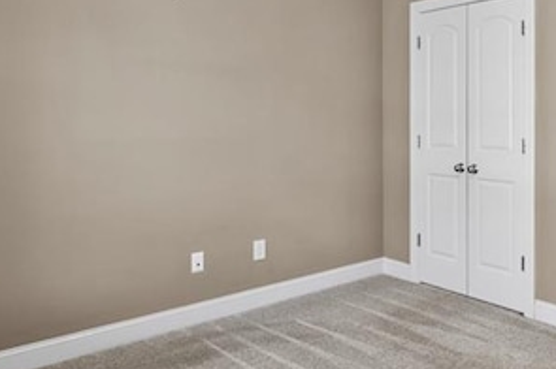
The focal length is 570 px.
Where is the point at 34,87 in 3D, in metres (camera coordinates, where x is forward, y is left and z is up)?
(3.08, 1.16, 0.49)

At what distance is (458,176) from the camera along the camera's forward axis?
12.6 ft

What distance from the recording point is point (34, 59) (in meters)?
3.06

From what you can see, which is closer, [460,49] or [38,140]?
[38,140]

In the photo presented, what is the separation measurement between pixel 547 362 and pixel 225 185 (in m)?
2.11

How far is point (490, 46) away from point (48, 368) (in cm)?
305

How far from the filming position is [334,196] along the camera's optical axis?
4.21 meters

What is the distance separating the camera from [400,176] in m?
4.31

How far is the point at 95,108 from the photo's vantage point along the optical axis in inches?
128

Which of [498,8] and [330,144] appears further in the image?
[330,144]

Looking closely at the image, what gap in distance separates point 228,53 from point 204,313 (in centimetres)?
159

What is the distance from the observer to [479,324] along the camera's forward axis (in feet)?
10.9

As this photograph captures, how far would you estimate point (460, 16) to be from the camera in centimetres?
366

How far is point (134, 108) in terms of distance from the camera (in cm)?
336

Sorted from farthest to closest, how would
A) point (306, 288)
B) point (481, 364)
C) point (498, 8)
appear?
point (306, 288)
point (498, 8)
point (481, 364)

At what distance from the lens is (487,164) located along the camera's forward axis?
360 centimetres

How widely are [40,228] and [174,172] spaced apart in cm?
72

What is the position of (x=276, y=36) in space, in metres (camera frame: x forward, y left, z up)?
(3.81, 0.00, 0.99)

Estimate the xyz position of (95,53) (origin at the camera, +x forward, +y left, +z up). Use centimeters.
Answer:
(321, 93, 70)

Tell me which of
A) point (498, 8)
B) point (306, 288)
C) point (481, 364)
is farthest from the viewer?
point (306, 288)

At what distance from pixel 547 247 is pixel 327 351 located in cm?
143

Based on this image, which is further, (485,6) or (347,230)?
(347,230)

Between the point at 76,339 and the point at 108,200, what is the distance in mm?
716
